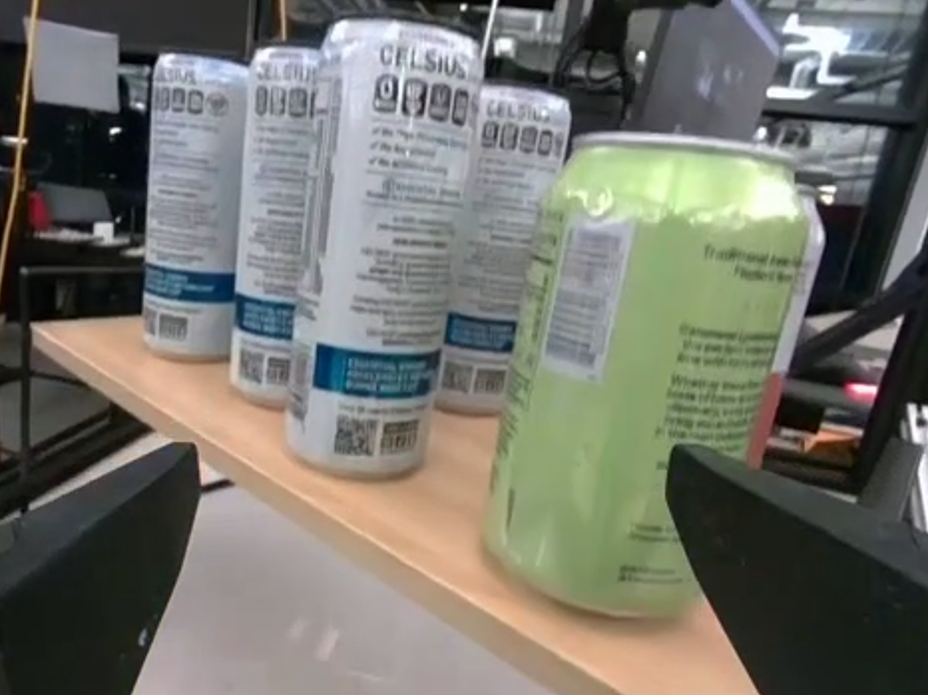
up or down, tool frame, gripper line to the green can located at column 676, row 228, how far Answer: Jog 1.3 inches up.
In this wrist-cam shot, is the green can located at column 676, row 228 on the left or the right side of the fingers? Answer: Looks like right.
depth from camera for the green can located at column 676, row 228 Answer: Depth: 5.6 inches.
